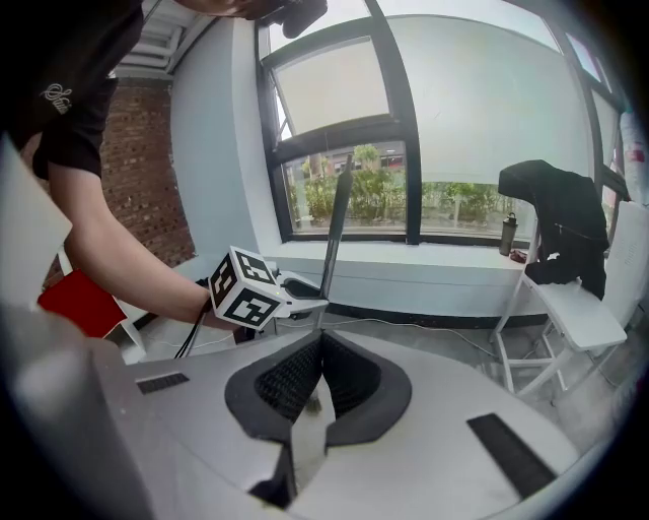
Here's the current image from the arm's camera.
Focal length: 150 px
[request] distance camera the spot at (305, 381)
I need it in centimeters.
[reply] The camera is 8.3 cm from the spot at (305, 381).
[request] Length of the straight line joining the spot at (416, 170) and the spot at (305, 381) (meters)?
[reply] Just about 0.918 m.
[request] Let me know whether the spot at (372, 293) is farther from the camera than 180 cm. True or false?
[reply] false
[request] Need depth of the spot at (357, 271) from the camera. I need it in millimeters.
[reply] Depth: 753 mm.
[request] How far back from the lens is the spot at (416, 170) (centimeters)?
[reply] About 65.1 cm from the camera.
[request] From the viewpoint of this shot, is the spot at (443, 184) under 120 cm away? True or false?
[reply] true
